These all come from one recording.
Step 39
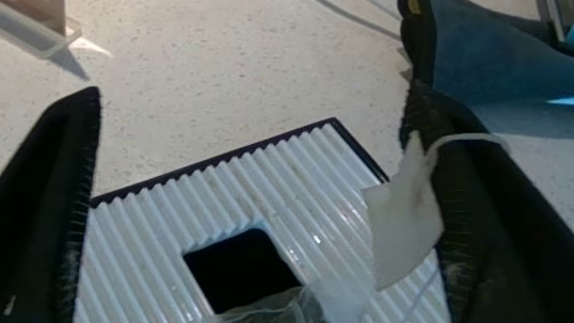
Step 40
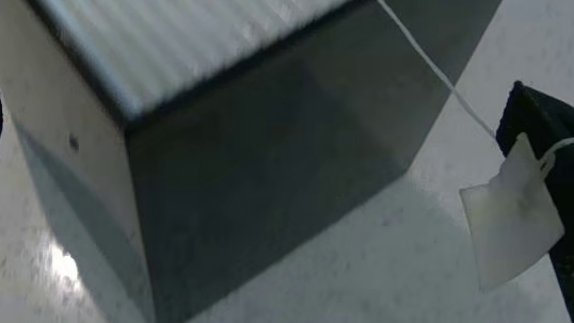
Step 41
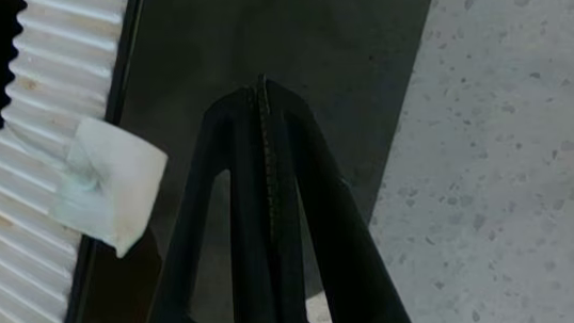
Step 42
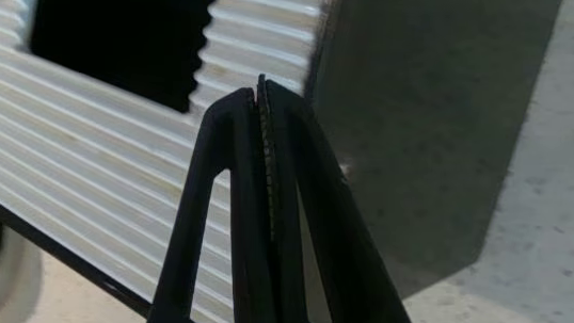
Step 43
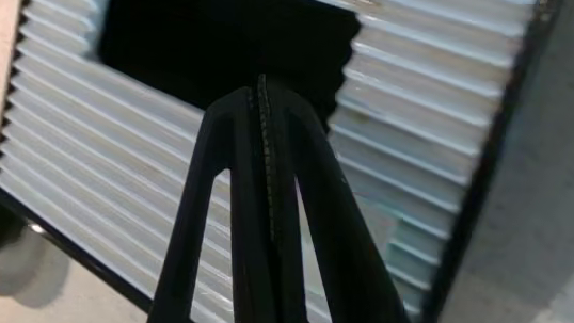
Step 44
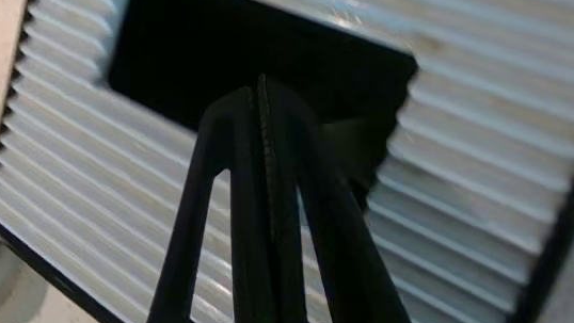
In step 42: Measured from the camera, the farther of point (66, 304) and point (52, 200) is point (66, 304).
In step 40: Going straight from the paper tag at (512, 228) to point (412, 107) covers 12.9 cm.
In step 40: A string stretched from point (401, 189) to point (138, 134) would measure 19.3 cm.
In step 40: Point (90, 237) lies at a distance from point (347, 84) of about 14.6 cm.
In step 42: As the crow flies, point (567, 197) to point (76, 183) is 17.5 cm.
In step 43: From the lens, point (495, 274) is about 27.4 cm away.
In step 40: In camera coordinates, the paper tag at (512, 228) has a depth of 11.8 cm.
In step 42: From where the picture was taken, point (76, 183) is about 18.1 cm away.
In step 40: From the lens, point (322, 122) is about 19.8 cm away.
